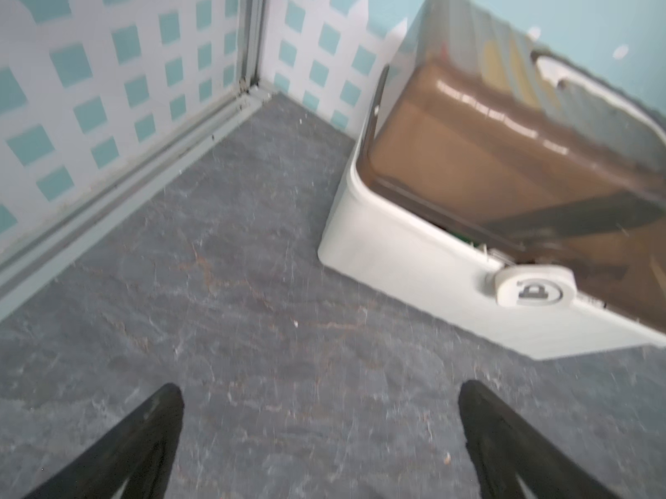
**Can you tell how far the surface at [1, 205] is from the camera, in centimetres?**
approx. 23.6 cm

**Can you tell how far the surface at [297, 224] is from the camera, in centimetres?**
approx. 34.2 cm

**Can you tell how far the surface at [65, 345] is from the camera, in centimetres?**
approx. 21.2 cm

**Can you tell how far the surface at [75, 181] is from the camera, in centimetres?**
approx. 29.4 cm

**Can you tell how far the surface at [80, 138] is from the camera, in centimetres?**
approx. 27.4 cm

**Can you tell how far the surface at [413, 421] is from the camera, in centimetres?**
approx. 28.2 cm

**What's the depth of the surface at [65, 269] in this frame, in centimetres?**
approx. 23.6 cm

**How far would I have to move to get from the surface at [1, 205] to the surface at [413, 421] in a straight line, in centimetres?**
approx. 42.7 cm

